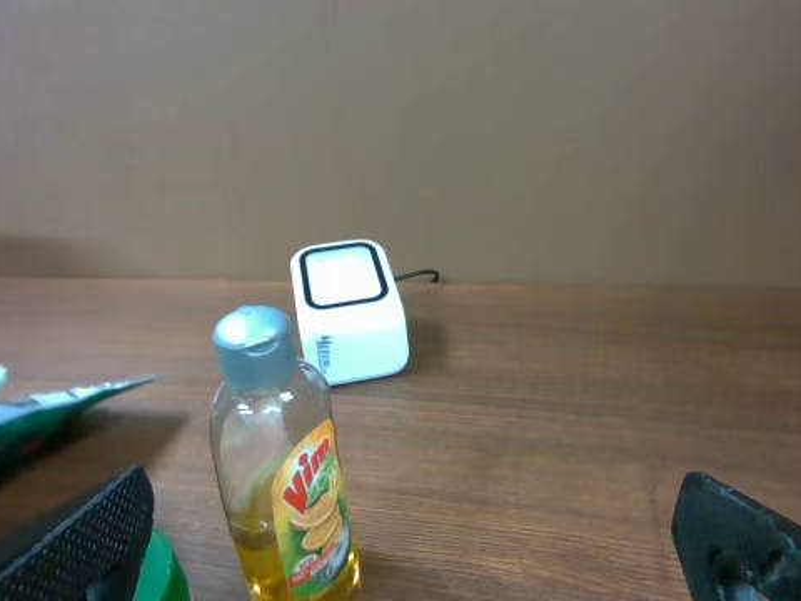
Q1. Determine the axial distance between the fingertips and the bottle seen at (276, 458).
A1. 4.3 inches

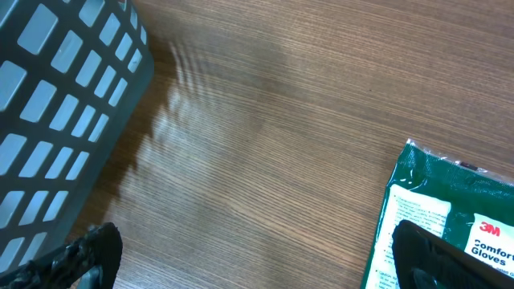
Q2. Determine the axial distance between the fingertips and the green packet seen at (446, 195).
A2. 4.7 inches

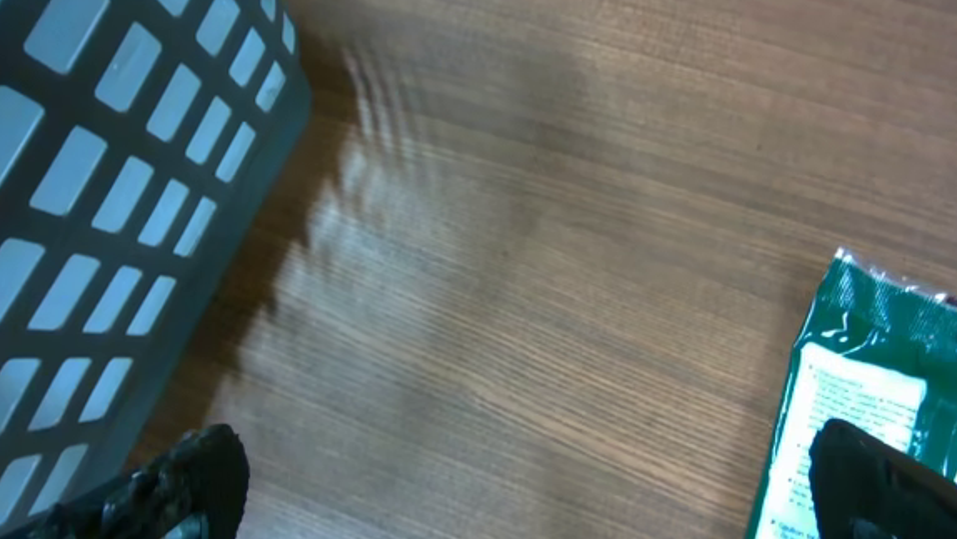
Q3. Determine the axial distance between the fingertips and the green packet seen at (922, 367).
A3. 4.7 inches

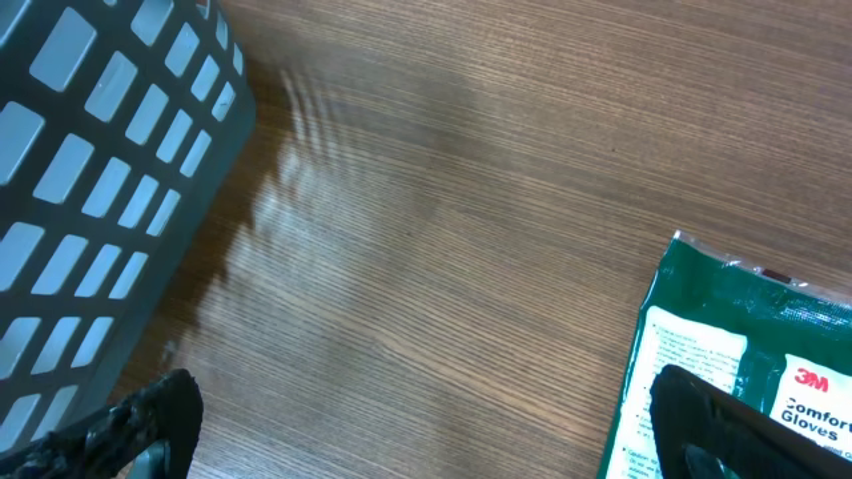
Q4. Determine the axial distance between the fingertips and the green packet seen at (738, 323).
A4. 4.7 inches

